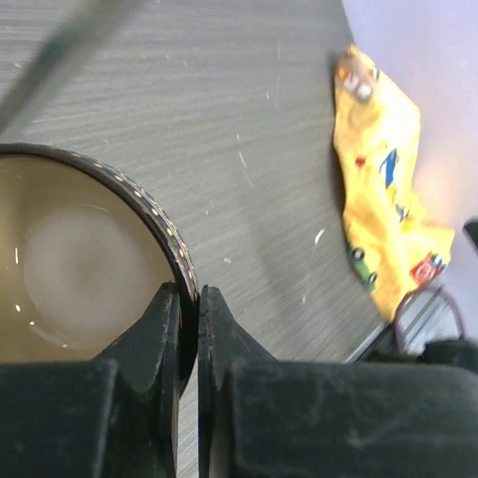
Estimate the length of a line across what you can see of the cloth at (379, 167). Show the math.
Actual size ≈ 35.0 cm
Opposite edges: (346, 50), (413, 289)
Size in pixels = √((413 - 346)² + (289 - 50)²) = 248 px
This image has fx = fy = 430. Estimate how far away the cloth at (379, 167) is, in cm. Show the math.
Depth = focal length × actual size / size in pixels = 430 × 35.0 / 248 = 60.7 cm
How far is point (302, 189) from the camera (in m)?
0.521
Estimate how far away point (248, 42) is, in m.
0.498
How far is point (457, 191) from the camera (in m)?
0.694
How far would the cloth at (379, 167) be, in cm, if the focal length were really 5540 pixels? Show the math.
Depth = focal length × actual size / size in pixels = 5540 × 35.0 / 248 = 781.9 cm
